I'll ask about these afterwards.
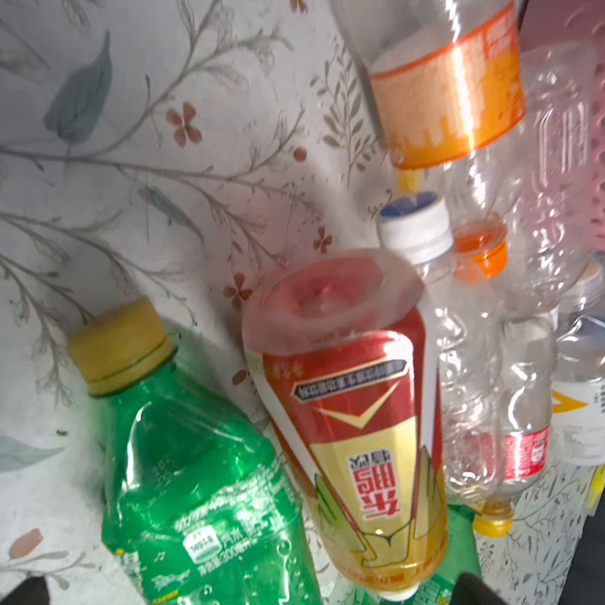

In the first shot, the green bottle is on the left.
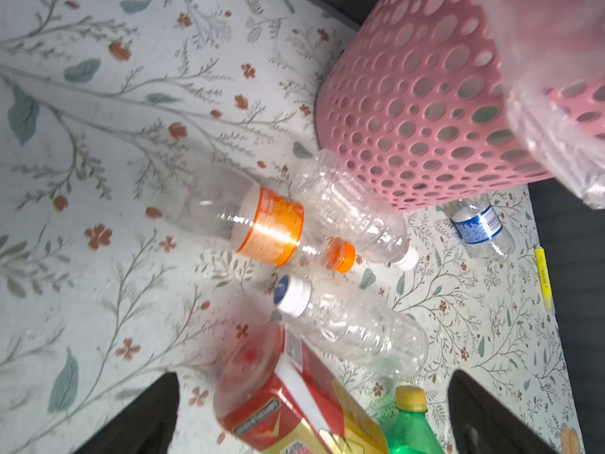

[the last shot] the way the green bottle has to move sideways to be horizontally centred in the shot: left.
